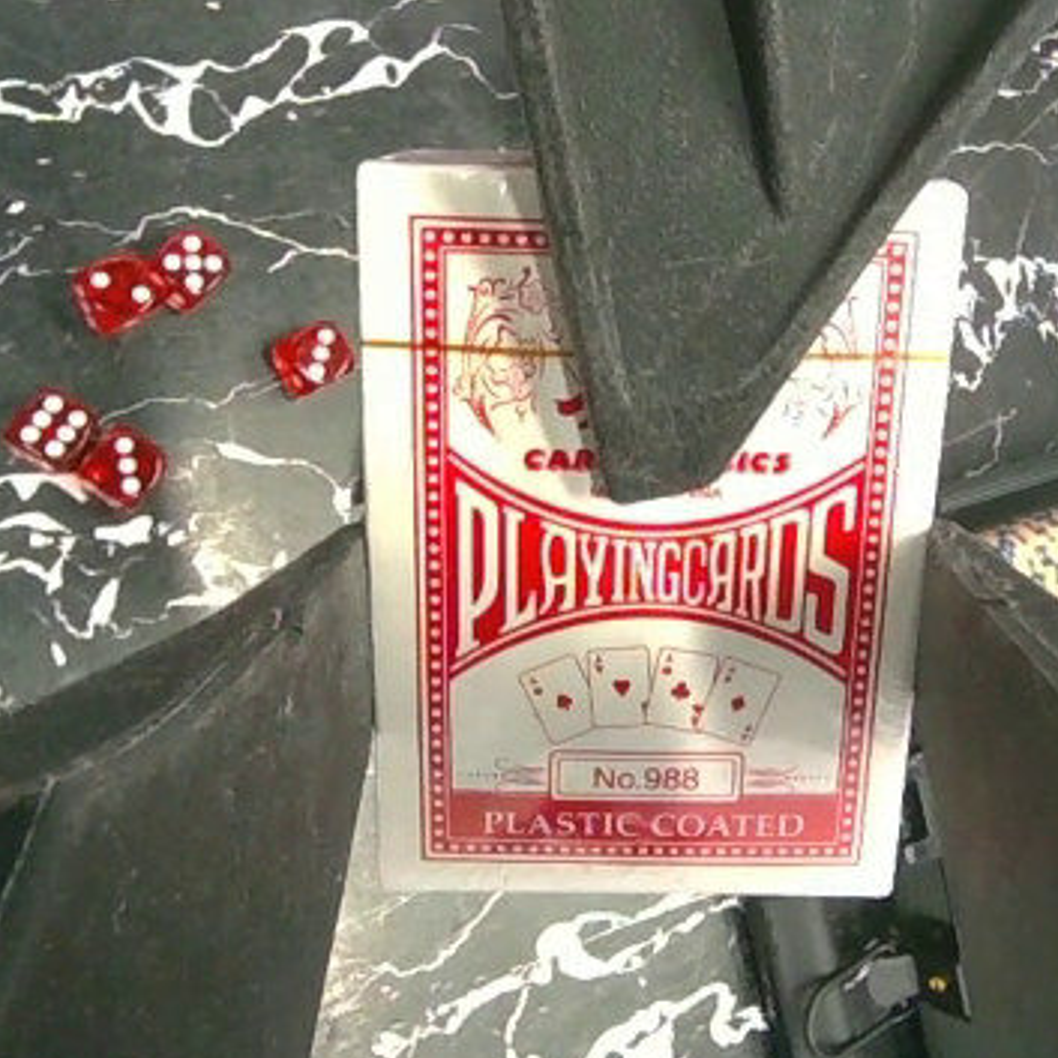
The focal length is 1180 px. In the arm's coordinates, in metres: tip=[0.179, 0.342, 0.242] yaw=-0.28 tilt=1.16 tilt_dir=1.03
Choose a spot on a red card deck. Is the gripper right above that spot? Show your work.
Red card deck: at (636, 696)
Where the gripper would land: (649, 548)
Error right in the image ≈ -0.005 m
Error up in the image ≈ -0.018 m
Image right, in the arm's axes = (cos(yaw), sin(yaw)) = (cos(-0.28), sin(-0.28)) = (0.961, -0.276)
Image up, in the arm's axes = (-sin(yaw), cos(yaw)) = (0.276, 0.961)
Move = error right × image right + error up × image up = -0.005 × (0.961, -0.276) + (-0.018) × (0.276, 0.961) = (-0.010, -0.016) m
Goal = tip + move = (0.179, 0.342) + (-0.010, -0.016) = (0.169, 0.326) m
Distance to move = √((-0.010)² + (-0.016)²) = 0.019 m
Lined up (within 0.02 m)? 0.019 < 0.02, so yes
